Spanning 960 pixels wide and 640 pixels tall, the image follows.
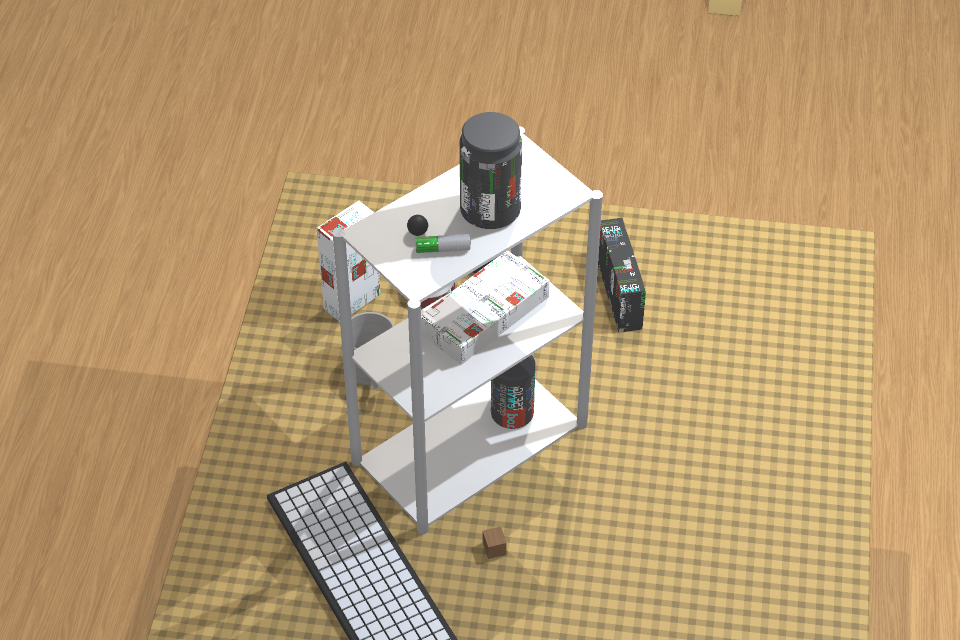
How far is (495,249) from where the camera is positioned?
8.279ft

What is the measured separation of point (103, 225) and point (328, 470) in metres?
1.558

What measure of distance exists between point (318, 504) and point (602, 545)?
16.51 inches

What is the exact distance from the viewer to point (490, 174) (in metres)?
2.464

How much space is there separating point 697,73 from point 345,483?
2036 mm

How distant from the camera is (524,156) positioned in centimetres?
263.8

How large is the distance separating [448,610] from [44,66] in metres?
2.339

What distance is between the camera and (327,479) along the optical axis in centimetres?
287.4

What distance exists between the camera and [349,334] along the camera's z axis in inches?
105.76

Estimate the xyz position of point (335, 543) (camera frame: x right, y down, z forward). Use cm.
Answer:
(-20.8, 32.2, 279.8)

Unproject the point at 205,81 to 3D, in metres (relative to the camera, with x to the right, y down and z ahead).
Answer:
(-0.647, -0.562, 4.570)

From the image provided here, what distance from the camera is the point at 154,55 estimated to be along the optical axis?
4.631 m

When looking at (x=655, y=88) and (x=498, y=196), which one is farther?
(x=655, y=88)

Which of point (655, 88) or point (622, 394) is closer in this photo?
point (622, 394)

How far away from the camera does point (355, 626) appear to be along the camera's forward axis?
8.878 feet

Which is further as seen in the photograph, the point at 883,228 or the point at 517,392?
the point at 883,228

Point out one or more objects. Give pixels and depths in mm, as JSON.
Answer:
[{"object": "battery", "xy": [443, 243], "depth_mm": 2505}, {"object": "jar", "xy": [490, 170], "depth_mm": 2459}]

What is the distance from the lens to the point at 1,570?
3.662 metres
